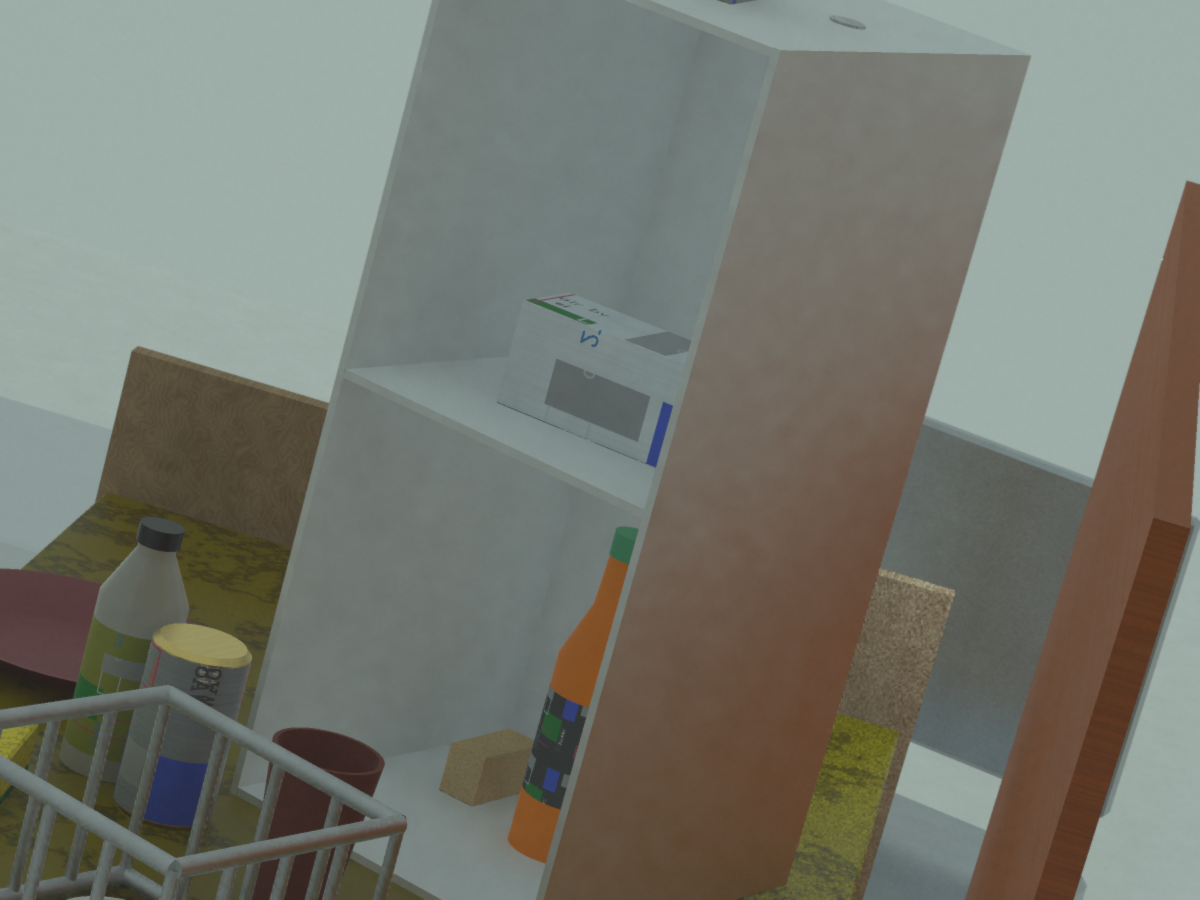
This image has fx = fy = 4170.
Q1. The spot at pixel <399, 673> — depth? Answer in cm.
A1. The z-distance from the camera to the spot at pixel <399, 673> is 290 cm.

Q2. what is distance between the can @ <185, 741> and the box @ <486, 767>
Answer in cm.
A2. As the crow flies, the can @ <185, 741> to the box @ <486, 767> is 27 cm.

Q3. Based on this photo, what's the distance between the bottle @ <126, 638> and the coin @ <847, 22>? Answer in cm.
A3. Measured point to point, the bottle @ <126, 638> and the coin @ <847, 22> are 62 cm apart.

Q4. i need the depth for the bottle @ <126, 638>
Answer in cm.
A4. Relative to the camera, the bottle @ <126, 638> sits at a depth of 274 cm.

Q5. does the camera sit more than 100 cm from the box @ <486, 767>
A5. yes

